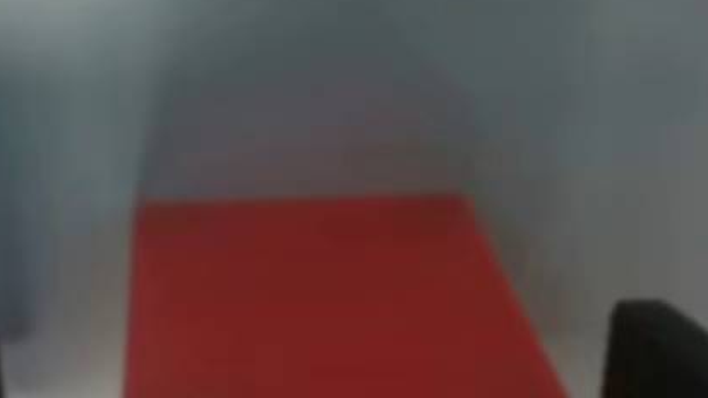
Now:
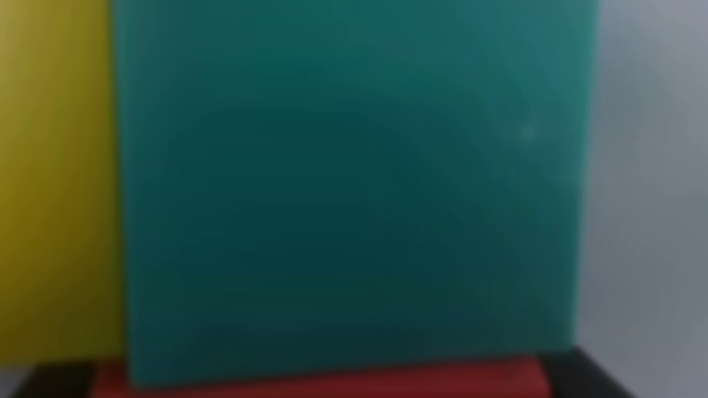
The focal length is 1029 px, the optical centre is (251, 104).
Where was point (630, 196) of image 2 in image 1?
out of view
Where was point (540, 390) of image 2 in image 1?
on the gripper
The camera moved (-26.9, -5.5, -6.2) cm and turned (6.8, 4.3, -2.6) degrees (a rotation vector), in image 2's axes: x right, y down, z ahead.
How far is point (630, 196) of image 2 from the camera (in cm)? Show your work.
Same point in image 1: out of view, so can't triangulate
Depth ≈ 14.0 cm
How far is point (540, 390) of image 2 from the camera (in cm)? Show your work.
Same point in image 1: it moves with the camera, so can't triangulate
Depth ≈ 9.8 cm
